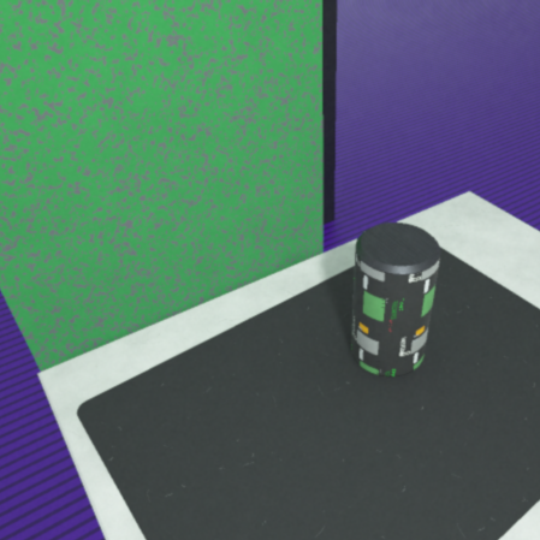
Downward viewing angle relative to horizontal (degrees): 38 deg
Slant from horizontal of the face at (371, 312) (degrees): 90 deg
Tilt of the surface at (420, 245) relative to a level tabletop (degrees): 0 deg
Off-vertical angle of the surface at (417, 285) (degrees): 0 deg
